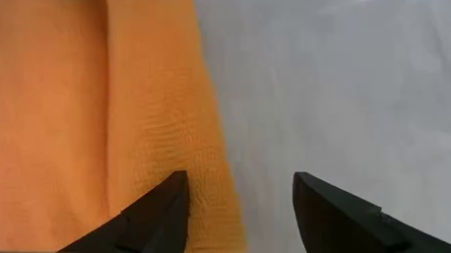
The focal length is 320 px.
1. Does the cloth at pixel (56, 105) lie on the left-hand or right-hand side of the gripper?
left
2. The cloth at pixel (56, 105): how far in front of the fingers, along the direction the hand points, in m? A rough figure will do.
roughly 0.04 m
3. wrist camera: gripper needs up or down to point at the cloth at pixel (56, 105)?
up
